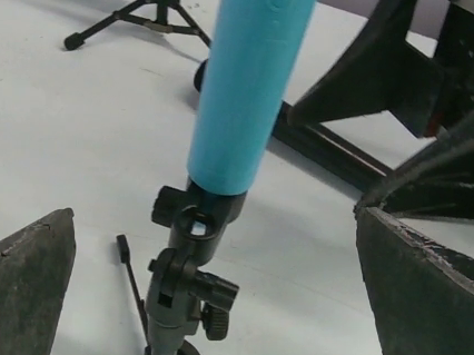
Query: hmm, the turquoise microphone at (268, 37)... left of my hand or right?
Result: Right
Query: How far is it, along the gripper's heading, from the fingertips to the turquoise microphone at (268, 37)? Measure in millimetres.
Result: 56 millimetres
